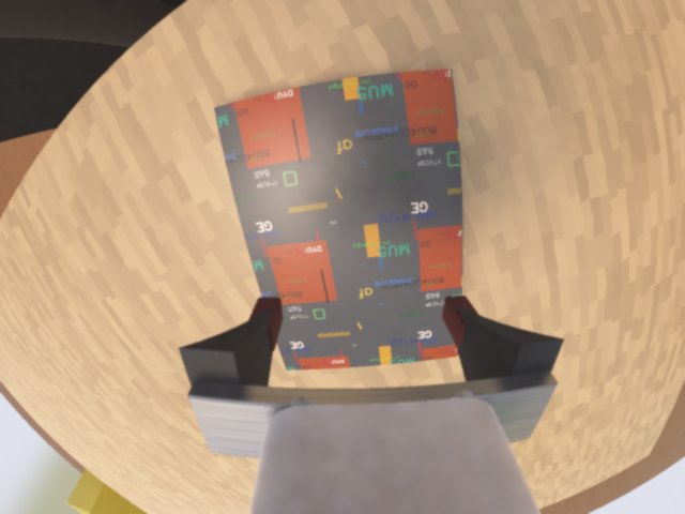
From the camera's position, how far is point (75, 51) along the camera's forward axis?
0.43m

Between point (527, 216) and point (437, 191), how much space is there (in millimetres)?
61

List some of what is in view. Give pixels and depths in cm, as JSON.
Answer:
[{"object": "book", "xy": [352, 214], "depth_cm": 16.5}]

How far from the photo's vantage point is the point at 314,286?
0.605ft

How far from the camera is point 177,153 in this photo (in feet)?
0.54

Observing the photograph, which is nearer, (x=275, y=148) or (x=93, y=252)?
(x=275, y=148)

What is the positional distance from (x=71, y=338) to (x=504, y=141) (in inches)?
15.88

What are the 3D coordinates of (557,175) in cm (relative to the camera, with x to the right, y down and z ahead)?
(12.3, -4.7, 15.5)

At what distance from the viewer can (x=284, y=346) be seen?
0.21 meters

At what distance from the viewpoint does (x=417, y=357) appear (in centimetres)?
20.3

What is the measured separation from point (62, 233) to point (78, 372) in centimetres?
18.5

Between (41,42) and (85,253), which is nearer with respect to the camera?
(85,253)

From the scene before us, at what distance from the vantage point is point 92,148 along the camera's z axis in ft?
0.54

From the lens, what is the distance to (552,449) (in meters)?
0.27

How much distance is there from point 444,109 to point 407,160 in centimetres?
3.1

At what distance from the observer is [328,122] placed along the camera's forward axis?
145 millimetres

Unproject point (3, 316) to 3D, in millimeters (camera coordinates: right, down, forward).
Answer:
(-441, 77, 255)

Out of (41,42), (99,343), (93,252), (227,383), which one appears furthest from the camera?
(41,42)
